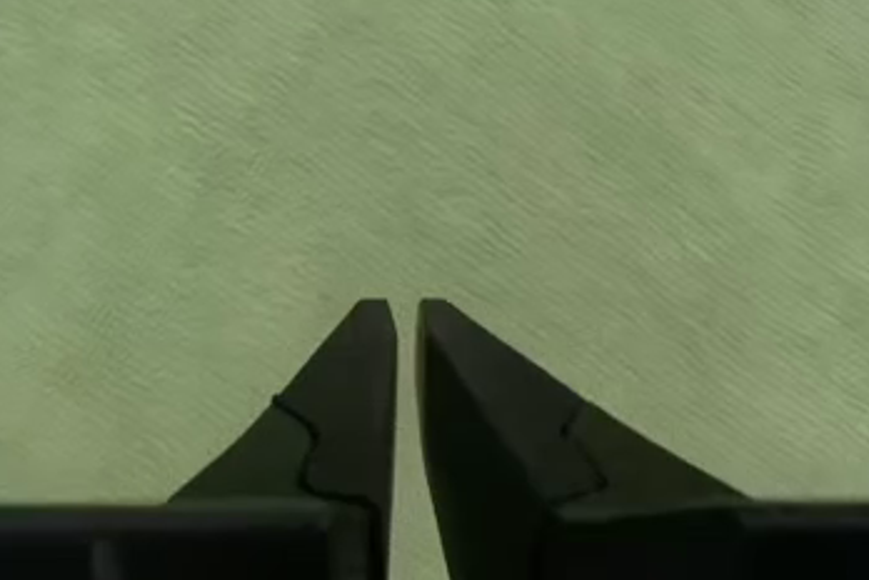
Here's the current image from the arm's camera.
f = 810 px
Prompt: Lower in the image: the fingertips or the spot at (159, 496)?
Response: the spot at (159, 496)

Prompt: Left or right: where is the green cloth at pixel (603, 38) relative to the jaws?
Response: right

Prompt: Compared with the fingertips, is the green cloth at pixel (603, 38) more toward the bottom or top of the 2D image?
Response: top

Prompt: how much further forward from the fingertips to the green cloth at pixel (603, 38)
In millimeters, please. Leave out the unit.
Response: 77

